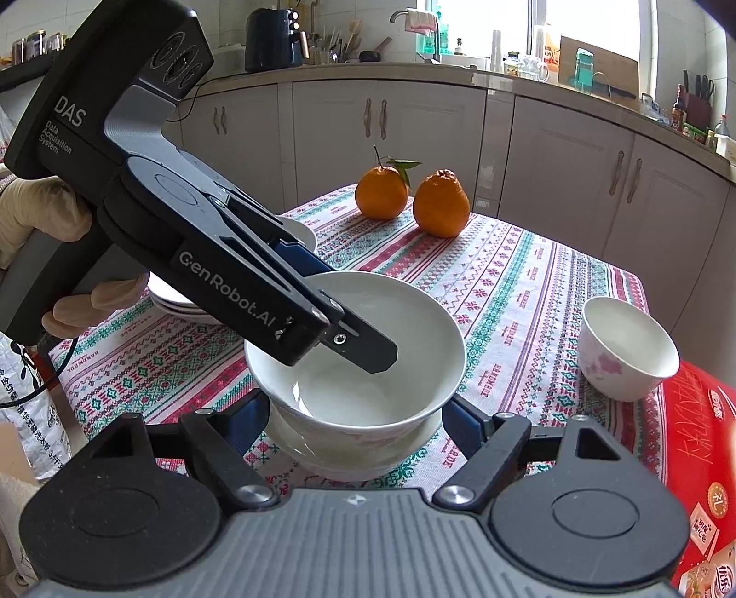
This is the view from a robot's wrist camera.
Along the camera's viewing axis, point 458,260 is 42.1 centimetres out.
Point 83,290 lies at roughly 12.1 centimetres from the camera.
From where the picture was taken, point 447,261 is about 41.7 centimetres away.
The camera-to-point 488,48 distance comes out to 108.6 centimetres.
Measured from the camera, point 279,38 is 105.7 centimetres away.
